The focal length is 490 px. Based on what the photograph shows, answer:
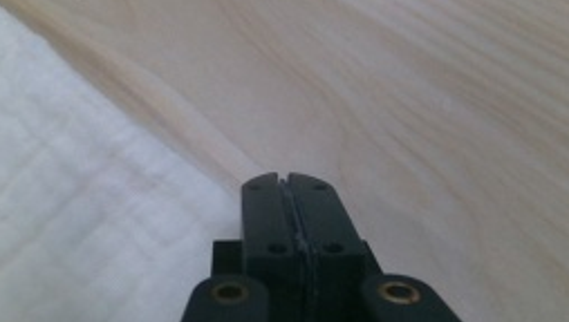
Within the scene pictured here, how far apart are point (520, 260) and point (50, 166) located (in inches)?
4.84

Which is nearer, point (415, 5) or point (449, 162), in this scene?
point (449, 162)

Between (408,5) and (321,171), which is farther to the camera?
(408,5)

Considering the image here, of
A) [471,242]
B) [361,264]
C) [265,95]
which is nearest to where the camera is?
[361,264]

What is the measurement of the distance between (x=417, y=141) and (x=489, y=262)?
0.035 meters

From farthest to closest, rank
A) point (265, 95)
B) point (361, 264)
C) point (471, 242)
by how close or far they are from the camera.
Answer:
point (265, 95) > point (471, 242) > point (361, 264)

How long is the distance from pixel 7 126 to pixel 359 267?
11.8cm

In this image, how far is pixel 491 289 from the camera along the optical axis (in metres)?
0.110

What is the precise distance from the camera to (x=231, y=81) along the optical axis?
0.146m

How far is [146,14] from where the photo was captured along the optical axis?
16.4 cm

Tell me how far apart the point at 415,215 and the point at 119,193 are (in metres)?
0.076

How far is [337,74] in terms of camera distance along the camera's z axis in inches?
5.71

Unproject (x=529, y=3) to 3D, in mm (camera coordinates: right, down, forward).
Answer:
(73, -47, 156)

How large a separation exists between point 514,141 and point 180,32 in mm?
103

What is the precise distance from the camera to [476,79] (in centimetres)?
14.2

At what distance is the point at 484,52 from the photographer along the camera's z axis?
0.147 m

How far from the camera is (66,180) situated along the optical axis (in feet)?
0.427

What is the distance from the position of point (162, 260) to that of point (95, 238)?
2.0 centimetres

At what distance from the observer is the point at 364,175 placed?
0.416ft

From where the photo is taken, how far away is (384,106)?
13.8cm

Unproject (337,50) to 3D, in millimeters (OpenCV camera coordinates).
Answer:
(15, -33, 150)

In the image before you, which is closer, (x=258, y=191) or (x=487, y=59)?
(x=258, y=191)

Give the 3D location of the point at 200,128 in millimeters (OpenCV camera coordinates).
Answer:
(-24, -9, 137)
